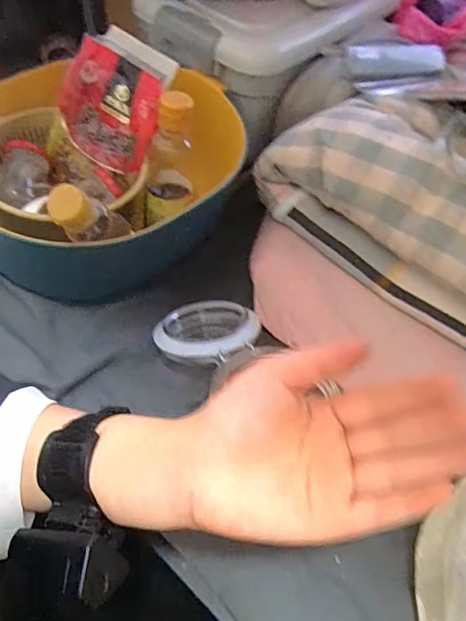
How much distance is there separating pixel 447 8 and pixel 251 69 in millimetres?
331

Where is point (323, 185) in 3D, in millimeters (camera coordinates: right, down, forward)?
(76, -107, 435)

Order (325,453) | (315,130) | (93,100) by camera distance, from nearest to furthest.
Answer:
(325,453), (315,130), (93,100)

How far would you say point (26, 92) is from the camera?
474mm

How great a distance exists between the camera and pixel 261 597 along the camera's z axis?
0.327m

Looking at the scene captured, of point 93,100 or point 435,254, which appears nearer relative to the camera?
point 435,254

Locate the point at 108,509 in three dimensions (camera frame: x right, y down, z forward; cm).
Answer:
(-6.8, 10.8, 24.4)

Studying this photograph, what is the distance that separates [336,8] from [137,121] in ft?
0.842

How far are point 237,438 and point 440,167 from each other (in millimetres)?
285

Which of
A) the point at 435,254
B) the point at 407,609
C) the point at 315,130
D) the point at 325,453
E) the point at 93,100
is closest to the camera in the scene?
the point at 325,453

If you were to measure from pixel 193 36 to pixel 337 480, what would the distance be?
1.554 ft

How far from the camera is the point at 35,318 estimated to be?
429 mm

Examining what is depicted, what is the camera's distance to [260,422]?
224 millimetres

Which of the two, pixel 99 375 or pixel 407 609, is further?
pixel 99 375

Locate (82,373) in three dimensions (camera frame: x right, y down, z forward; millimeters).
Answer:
(-132, 56, 401)

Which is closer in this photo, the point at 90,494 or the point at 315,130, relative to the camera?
the point at 90,494

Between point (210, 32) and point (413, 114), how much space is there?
0.717 ft

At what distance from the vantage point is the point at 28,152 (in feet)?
1.542

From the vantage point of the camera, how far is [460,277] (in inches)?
15.41

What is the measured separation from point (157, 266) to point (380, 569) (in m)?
0.334

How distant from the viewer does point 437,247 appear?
392 mm

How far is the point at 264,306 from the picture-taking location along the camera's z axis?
0.480 m

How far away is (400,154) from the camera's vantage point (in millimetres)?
405
